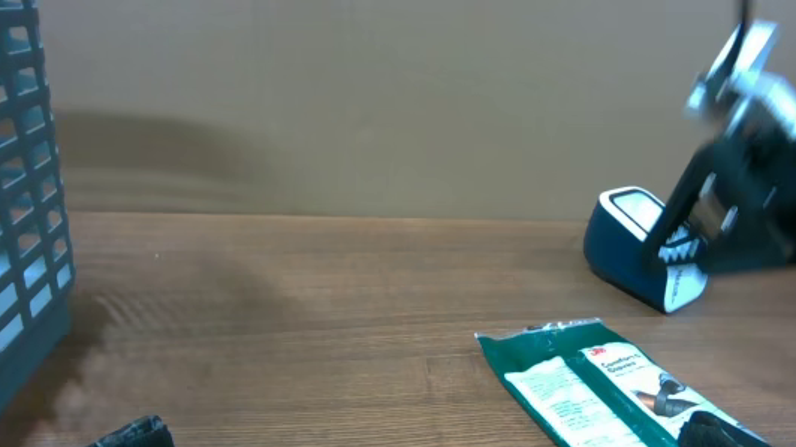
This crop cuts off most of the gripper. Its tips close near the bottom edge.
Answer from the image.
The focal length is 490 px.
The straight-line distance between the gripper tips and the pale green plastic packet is 288 millimeters.
